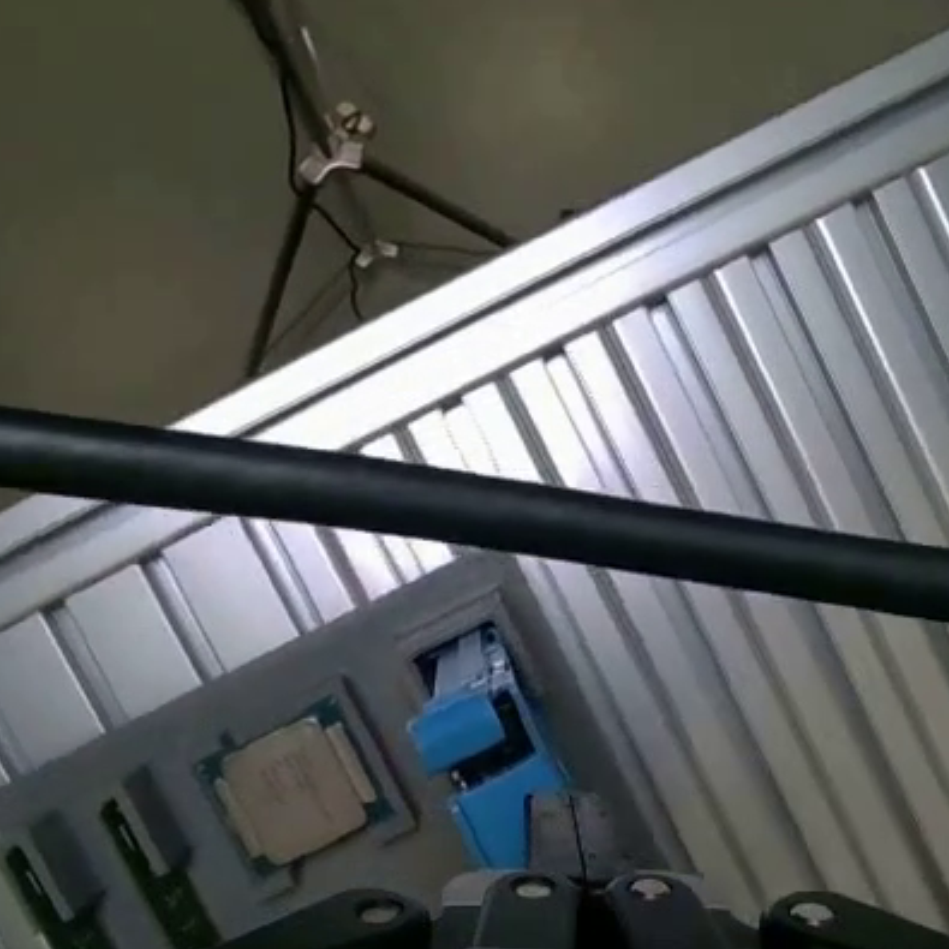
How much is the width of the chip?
0.049 m
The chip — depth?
0.315 m
